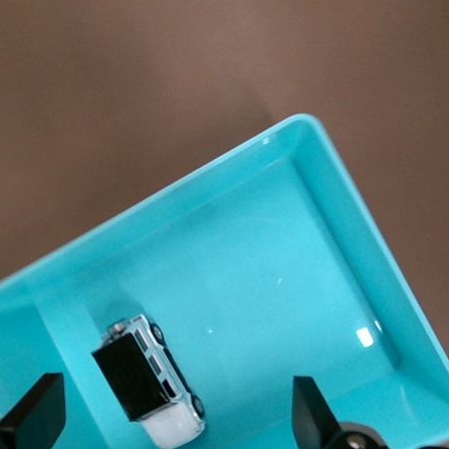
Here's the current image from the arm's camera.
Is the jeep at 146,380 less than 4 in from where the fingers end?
No.
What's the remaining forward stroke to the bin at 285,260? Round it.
7 in.
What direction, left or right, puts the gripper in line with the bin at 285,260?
Right.
